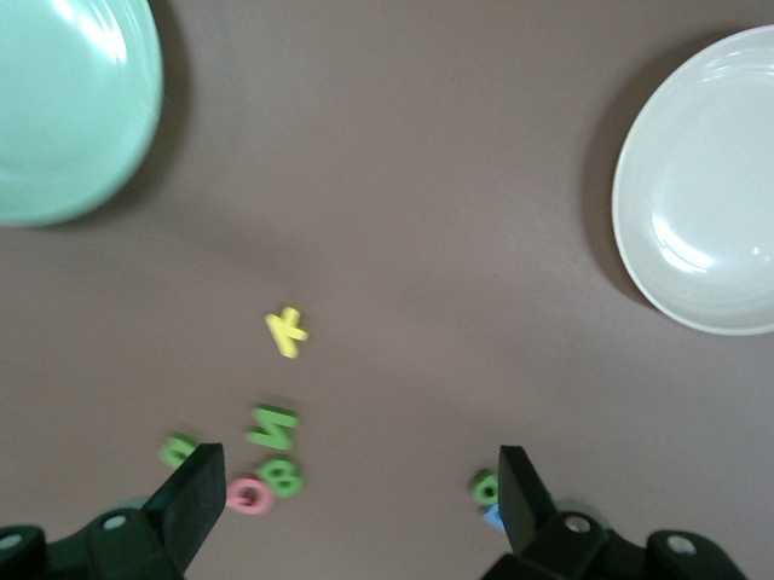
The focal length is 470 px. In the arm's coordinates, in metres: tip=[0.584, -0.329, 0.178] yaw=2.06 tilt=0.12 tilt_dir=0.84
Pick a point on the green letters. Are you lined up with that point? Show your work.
Green letters: at (275, 425)
Spot straight below the gripper: (366, 329)
Gap right in the image ≈ -0.072 m
Gap up in the image ≈ -0.072 m
Image right, in the arm's axes = (cos(yaw), sin(yaw)) = (cos(2.06), sin(2.06)) = (-0.470, 0.883)
Image up, in the arm's axes = (-sin(yaw), cos(yaw)) = (-0.883, -0.470)
Move = gap right · image right + gap up · image up = -0.072 · (-0.470, 0.883) + (-0.072) · (-0.883, -0.470) = (0.097, -0.030) m
Goal = tip + move = (0.584, -0.329) + (0.097, -0.030) = (0.681, -0.359) m
Length of the move = √(0.097² + (-0.030)²) = 0.102 m
Lined up (within 0.02 m)? 0.102 ≥ 0.02, so no
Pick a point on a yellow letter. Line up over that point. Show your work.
Yellow letter: at (287, 332)
Spot straight below the gripper: (366, 329)
Gap right in the image ≈ -0.057 m
Gap up in the image ≈ 0.002 m
Image right, in the arm's axes = (cos(yaw), sin(yaw)) = (cos(2.06), sin(2.06)) = (-0.470, 0.883)
Image up, in the arm's axes = (-sin(yaw), cos(yaw)) = (-0.883, -0.470)
Move = gap right · image right + gap up · image up = -0.057 · (-0.470, 0.883) + 0.002 · (-0.883, -0.470) = (0.025, -0.051) m
Goal = tip + move = (0.584, -0.329) + (0.025, -0.051) = (0.609, -0.380) m
Length of the move = √(0.025² + (-0.051)²) = 0.057 m
Lined up already (within 0.02 m)? 0.057 ≥ 0.02, so no
